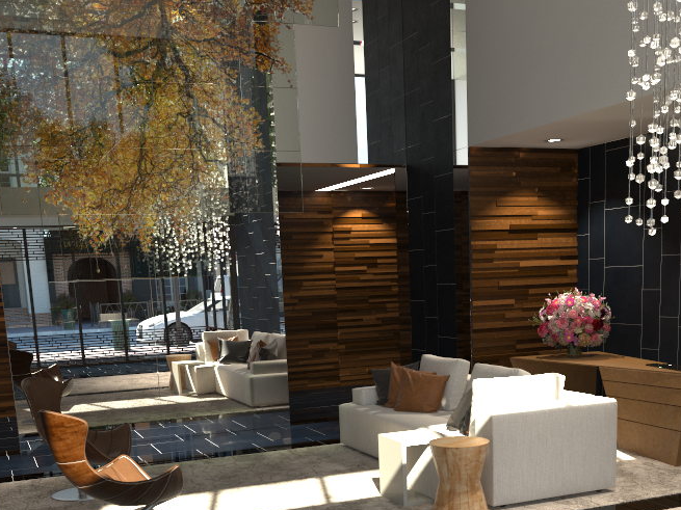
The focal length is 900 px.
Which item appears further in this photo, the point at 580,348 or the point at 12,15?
the point at 580,348

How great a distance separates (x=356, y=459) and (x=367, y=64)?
15.0 ft

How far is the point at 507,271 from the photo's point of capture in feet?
30.5

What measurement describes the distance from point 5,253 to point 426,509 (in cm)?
505

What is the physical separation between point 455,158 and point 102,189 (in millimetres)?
3464

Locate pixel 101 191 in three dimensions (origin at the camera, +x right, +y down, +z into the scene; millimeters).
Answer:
(-2102, -525, 8283)

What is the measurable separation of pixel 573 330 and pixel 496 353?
101cm

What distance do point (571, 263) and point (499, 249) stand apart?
878 mm

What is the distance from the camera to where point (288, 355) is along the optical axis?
12907 mm

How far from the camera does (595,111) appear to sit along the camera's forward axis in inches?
292

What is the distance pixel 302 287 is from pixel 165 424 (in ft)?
13.6

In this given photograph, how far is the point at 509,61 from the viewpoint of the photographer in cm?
849

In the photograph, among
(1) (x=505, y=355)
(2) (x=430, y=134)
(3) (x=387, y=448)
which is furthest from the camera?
(2) (x=430, y=134)

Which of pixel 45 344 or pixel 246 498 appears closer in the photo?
pixel 246 498

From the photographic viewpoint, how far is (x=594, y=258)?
30.7 ft

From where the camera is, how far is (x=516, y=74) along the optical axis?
27.5 feet

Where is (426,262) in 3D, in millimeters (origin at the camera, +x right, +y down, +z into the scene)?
(946, 89, 10025)

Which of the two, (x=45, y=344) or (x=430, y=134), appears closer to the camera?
(x=45, y=344)

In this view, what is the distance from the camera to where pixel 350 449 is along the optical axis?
8.22 metres

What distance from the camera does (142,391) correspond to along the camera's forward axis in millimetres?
9231

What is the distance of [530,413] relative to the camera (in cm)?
592

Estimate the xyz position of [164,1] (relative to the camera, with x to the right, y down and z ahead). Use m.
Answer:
(-1.53, -2.15, 8.58)

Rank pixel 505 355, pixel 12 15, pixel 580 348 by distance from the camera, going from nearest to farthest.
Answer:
pixel 12 15, pixel 580 348, pixel 505 355
